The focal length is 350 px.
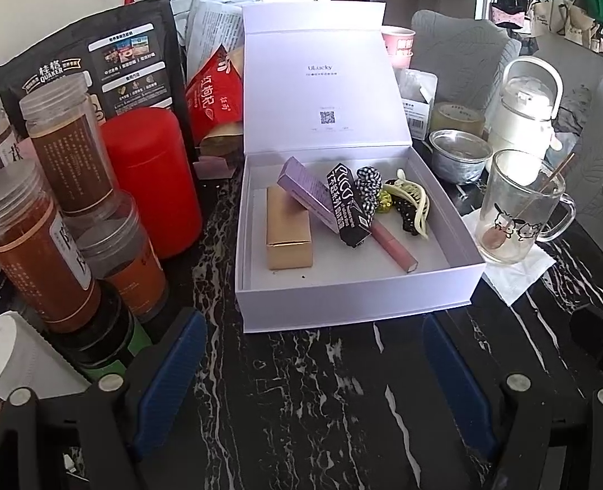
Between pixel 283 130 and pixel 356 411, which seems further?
pixel 283 130

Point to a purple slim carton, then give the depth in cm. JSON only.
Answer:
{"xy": [307, 191], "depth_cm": 35.2}

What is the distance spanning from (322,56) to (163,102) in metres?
0.240

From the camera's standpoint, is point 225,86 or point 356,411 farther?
point 225,86

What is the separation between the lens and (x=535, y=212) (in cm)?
27.8

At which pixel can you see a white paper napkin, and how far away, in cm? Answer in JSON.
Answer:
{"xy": [519, 272], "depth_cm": 33.1}

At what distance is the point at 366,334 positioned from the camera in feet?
0.981

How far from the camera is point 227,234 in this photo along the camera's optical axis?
402mm

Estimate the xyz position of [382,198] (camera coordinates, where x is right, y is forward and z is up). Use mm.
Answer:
(95, 395, 54)

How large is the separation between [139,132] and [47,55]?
0.544 feet

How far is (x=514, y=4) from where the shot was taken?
1302mm

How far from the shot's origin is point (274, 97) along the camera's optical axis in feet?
1.429

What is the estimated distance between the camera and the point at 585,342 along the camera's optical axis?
102mm

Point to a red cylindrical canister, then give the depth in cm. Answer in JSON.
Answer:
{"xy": [150, 177], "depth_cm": 29.9}

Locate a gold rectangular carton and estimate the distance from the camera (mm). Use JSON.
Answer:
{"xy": [287, 233], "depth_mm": 337}

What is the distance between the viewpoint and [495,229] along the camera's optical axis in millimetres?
320

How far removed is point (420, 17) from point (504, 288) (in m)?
0.849

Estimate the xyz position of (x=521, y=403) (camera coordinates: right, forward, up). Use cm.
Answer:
(5.1, 6.3, -3.9)

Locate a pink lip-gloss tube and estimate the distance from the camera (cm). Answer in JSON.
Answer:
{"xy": [394, 247], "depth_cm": 35.6}

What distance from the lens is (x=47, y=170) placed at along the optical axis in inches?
8.17

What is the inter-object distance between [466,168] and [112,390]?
0.464m

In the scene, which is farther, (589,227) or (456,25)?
(456,25)
